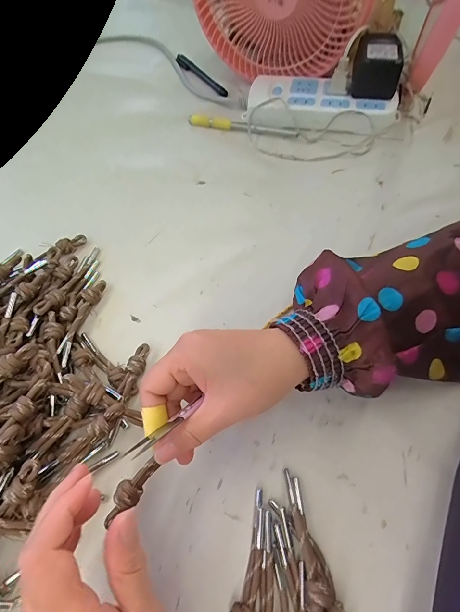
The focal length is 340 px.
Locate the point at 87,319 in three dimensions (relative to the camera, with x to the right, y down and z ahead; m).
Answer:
(-0.139, 0.013, 0.330)

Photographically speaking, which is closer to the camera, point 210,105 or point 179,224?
point 179,224

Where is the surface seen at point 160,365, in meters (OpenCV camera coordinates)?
(-0.045, 0.038, 0.216)

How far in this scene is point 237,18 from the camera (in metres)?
0.444

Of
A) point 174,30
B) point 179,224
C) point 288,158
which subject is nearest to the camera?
point 179,224

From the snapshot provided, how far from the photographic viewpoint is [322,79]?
0.460 meters

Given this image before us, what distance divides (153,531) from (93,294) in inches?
8.15

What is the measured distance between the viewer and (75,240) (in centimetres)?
36.5

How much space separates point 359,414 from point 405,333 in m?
0.076

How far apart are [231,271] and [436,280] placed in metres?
0.181

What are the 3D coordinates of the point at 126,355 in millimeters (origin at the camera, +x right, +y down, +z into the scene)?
(-94, 45, 308)

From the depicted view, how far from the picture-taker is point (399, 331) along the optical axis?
236mm

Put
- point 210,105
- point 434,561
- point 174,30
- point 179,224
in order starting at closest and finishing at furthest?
point 434,561 < point 179,224 < point 210,105 < point 174,30

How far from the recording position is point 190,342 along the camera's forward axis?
212mm

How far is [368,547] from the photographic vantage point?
0.761 feet

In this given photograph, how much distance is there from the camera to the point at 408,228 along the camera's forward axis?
1.161ft

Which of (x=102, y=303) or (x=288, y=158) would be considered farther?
(x=288, y=158)

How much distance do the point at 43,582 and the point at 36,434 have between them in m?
0.133

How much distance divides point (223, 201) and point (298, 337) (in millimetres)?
231

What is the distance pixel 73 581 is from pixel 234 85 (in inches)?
22.84

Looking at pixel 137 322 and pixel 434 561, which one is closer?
pixel 434 561

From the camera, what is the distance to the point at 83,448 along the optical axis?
10.05 inches

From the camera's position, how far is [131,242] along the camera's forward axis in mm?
366
